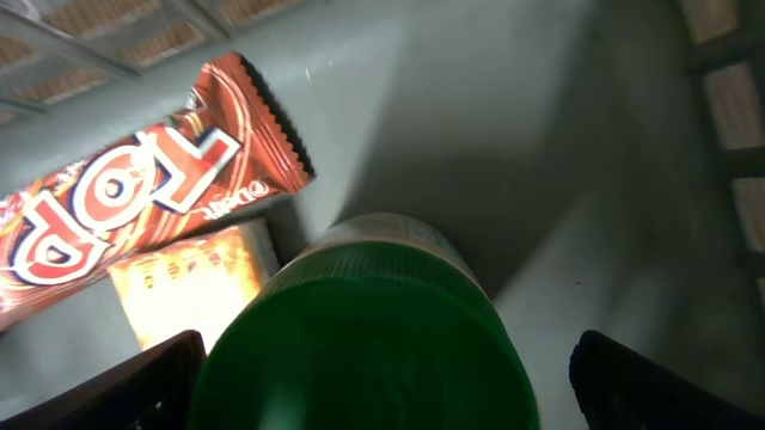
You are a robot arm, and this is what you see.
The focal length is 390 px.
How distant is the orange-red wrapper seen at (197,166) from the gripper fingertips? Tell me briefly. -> About 8.5 cm from the orange-red wrapper seen at (197,166).
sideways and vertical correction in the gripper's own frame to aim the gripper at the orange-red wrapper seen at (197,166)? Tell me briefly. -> Go 6.1 cm left and 3.0 cm up.
